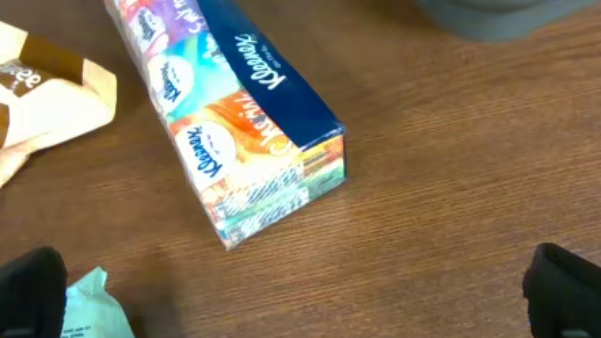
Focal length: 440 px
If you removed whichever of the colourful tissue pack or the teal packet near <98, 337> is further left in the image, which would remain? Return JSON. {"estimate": "the colourful tissue pack"}
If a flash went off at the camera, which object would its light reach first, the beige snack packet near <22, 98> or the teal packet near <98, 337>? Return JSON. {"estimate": "the teal packet"}
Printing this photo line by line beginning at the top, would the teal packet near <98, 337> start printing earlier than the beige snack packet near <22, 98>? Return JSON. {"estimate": "no"}
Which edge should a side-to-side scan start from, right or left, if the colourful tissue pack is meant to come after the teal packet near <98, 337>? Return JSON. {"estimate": "left"}
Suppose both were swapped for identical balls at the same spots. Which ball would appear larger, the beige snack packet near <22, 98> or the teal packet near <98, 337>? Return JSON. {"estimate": "the teal packet"}
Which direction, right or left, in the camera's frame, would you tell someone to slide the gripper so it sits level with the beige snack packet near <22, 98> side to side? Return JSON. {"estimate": "left"}
